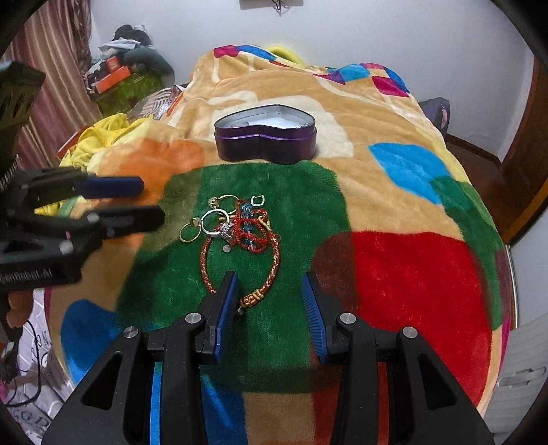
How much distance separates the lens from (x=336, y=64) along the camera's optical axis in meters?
1.04

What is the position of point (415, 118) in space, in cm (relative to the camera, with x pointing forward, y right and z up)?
(39.8, 38.9, 28.2)

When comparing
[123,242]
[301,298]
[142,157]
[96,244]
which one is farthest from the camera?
[142,157]

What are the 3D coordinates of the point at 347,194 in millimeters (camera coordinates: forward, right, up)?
(148, 59, 23)

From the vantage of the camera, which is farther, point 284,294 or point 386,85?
point 386,85

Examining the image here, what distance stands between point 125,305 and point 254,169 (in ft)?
0.49

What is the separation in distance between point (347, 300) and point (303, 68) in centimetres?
80.1

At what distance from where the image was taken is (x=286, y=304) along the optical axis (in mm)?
111

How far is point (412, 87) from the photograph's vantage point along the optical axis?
0.95 metres

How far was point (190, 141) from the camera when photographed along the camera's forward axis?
0.21 meters

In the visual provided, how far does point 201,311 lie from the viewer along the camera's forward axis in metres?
0.08

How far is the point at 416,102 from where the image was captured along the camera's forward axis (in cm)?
44.2

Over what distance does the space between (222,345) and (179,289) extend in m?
0.06

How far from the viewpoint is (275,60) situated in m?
0.56

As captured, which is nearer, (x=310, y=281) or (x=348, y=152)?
(x=310, y=281)

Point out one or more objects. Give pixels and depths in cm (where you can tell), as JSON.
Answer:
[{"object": "braided orange bracelet", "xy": [271, 270]}, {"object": "whole bed", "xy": [394, 192], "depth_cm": 14.9}]

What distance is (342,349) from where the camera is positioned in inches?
2.53

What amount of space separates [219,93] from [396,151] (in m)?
0.31
